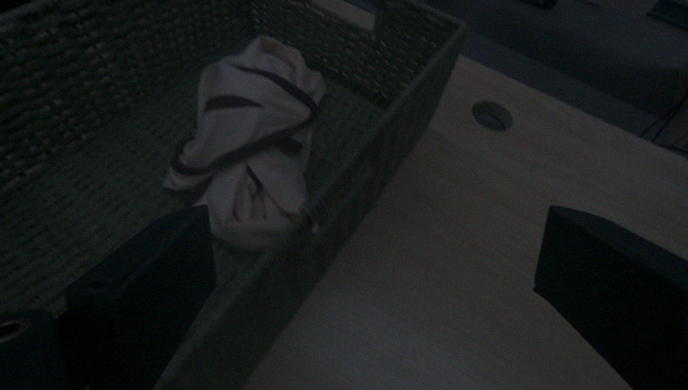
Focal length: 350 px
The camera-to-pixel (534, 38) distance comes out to 1682 millimeters.
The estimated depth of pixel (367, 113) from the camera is 387 millimeters.
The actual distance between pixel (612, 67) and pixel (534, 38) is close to 369 millimeters.
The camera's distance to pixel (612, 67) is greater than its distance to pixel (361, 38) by 1245 millimeters.
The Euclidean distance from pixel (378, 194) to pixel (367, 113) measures 111 millimeters.
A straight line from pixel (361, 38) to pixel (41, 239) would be 338 millimeters long.
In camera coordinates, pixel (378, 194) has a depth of 321 millimeters.
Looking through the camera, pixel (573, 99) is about 1463 millimeters away.
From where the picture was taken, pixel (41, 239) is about 276 millimeters away.
